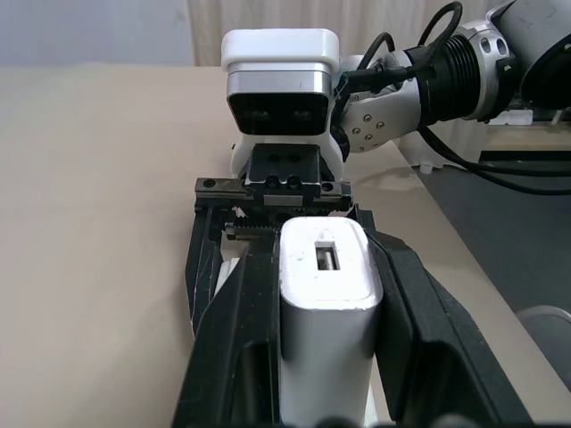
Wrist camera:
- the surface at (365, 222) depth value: 178 mm.
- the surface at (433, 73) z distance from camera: 237 mm.
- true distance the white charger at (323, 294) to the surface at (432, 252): 172 mm.
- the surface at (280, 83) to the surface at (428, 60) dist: 86 mm.
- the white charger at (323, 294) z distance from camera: 73 mm.
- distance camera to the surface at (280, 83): 134 mm.
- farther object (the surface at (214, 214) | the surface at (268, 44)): The surface at (214, 214).
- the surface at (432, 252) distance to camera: 223 mm.
